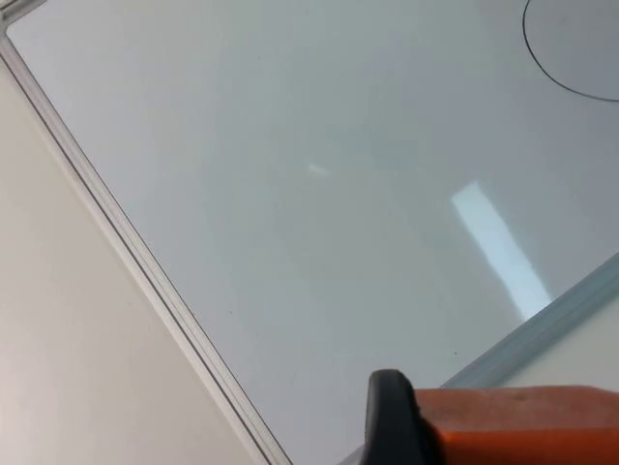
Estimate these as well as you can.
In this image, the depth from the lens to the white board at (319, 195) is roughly 39 cm.
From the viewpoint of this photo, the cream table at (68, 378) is 37 cm away.
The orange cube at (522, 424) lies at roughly 10 cm from the camera.
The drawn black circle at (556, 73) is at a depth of 40 cm.
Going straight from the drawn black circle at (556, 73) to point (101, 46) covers 31 cm.
